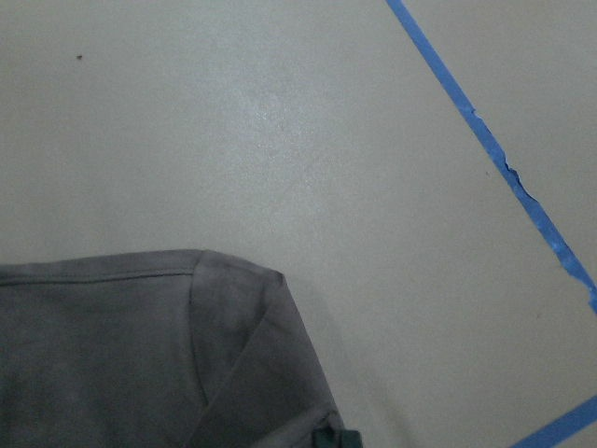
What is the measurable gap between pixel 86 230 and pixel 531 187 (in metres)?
0.267

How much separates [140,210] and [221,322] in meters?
0.083

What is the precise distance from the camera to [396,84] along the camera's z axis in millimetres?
287

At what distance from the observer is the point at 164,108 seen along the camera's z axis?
0.277m

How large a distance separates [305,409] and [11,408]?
0.152 metres

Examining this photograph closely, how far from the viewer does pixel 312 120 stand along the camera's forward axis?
276 mm

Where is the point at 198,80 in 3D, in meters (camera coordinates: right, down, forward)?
(-0.067, -0.094, 0.285)

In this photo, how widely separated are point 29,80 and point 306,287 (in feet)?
0.742

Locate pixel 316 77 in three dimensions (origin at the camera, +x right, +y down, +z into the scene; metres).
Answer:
(0.011, -0.097, 0.288)

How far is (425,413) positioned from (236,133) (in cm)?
19.4

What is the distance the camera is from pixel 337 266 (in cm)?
24.6

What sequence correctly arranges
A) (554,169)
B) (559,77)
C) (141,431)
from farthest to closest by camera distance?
(559,77), (554,169), (141,431)

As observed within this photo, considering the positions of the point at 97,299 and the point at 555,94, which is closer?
the point at 97,299

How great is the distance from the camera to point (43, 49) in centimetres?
29.0

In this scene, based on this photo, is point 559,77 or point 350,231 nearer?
point 350,231

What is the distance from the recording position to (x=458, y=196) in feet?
0.858

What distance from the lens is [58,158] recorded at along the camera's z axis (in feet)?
0.866

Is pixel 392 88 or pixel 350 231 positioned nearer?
pixel 350 231

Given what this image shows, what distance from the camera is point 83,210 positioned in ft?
0.830

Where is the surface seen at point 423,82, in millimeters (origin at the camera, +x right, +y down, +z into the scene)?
(83, -93, 288)

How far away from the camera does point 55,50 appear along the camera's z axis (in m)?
0.290

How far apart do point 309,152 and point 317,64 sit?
0.219 feet

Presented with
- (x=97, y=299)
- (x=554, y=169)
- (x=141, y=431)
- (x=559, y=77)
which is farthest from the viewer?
(x=559, y=77)
